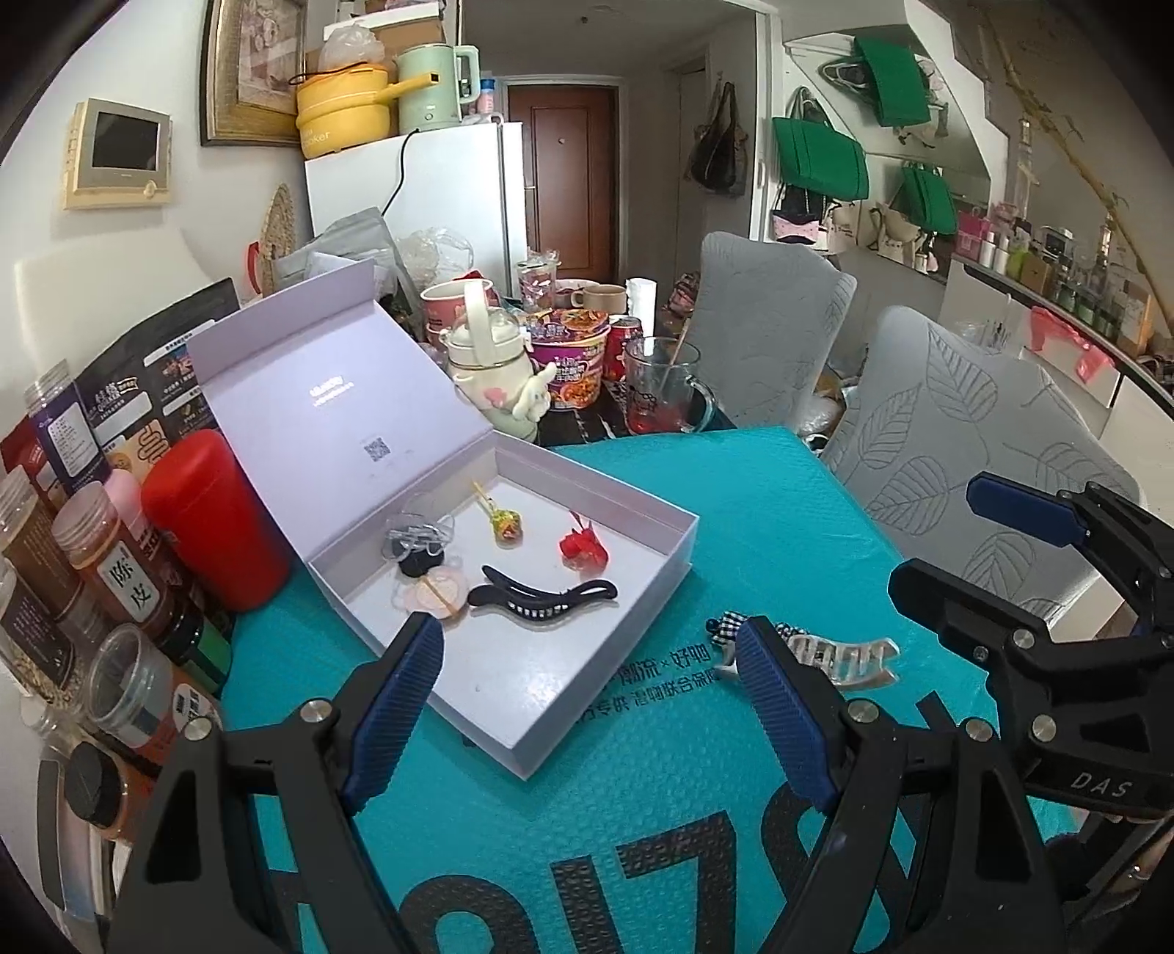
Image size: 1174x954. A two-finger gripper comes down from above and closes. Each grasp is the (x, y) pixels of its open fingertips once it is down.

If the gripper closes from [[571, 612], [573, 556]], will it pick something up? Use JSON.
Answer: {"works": false, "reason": "finger_hits_object"}

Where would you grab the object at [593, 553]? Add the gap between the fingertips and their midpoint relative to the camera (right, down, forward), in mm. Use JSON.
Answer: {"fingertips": [[551, 556], [616, 549]], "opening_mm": 54, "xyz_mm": [-1, 47, 374]}

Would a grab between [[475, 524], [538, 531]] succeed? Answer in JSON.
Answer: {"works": true}

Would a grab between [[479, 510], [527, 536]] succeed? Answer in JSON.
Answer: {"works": true}

